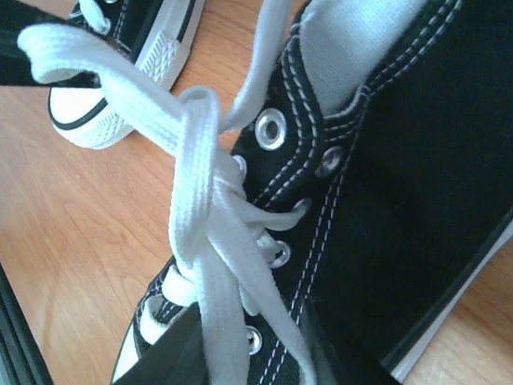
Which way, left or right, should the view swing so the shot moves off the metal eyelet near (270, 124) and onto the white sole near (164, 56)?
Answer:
left
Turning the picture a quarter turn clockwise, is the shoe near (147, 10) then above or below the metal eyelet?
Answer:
above
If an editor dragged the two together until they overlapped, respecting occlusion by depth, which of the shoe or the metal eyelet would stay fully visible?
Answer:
the metal eyelet
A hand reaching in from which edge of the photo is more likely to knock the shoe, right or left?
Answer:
left
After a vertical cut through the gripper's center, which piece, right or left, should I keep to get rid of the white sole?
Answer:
right
